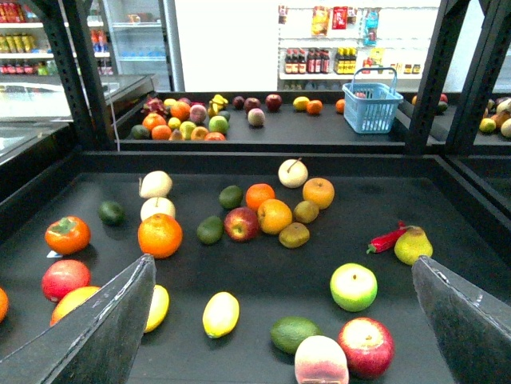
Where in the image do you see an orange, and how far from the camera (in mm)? (160,234), 669 millimetres
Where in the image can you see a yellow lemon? (221,314)
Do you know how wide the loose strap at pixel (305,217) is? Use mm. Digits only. no loose strap in view
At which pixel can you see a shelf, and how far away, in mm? (263,268), 682 millimetres
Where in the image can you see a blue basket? (371,106)
